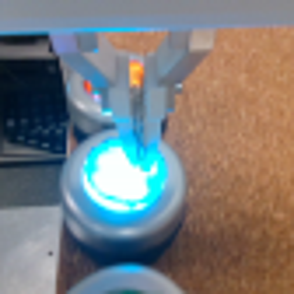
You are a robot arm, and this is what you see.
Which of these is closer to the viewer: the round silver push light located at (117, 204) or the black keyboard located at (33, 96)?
the round silver push light
